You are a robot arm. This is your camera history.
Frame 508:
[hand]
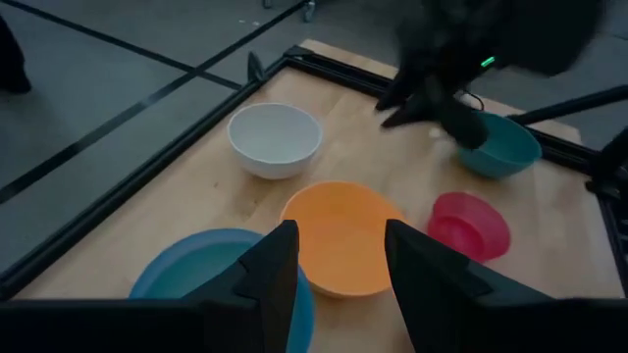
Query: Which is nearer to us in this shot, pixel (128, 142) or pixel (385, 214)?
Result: Pixel (385, 214)
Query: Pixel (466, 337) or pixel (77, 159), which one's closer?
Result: Pixel (466, 337)
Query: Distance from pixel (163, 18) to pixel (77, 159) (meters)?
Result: About 1.6 m
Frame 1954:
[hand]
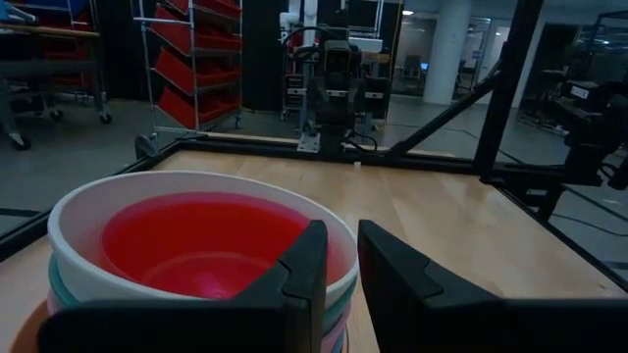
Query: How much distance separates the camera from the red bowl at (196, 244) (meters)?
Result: About 0.2 m
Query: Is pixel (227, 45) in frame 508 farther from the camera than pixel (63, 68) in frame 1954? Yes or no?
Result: No
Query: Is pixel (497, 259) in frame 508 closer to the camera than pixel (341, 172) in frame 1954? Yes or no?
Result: Yes
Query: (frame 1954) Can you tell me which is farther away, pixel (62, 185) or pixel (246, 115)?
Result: Pixel (246, 115)
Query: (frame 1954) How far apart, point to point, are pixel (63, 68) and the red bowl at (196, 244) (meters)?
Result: About 4.1 m
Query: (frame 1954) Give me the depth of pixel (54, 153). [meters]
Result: About 2.8 m
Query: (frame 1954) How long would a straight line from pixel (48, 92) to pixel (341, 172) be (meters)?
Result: About 3.9 m
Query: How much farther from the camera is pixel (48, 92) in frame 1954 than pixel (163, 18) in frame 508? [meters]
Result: 0.7 m
